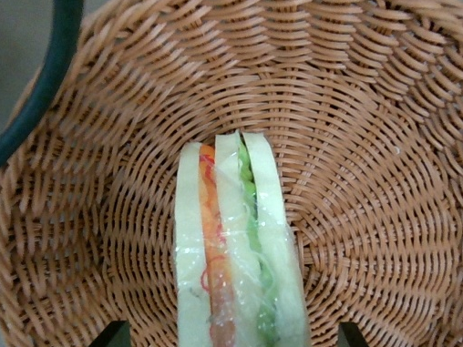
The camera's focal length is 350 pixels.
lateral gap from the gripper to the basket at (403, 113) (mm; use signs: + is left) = -91
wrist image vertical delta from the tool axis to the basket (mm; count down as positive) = -102
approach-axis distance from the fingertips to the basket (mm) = 50
